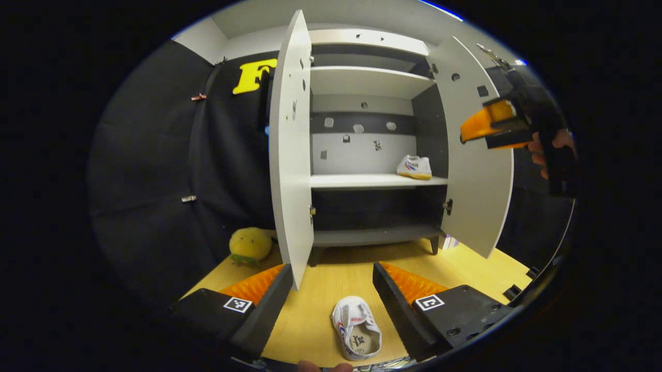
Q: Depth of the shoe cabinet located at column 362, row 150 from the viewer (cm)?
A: The shoe cabinet located at column 362, row 150 sits about 72.9 centimeters away.
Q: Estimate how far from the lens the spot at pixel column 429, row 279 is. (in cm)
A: Looks like 36.0 centimeters.
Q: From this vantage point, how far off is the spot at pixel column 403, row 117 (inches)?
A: Somewhere near 27.5 inches.
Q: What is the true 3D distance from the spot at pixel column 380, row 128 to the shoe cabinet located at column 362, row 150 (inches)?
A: Just about 5.9 inches.
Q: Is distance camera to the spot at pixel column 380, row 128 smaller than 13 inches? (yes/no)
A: No
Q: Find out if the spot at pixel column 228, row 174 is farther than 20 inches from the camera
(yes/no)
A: Yes
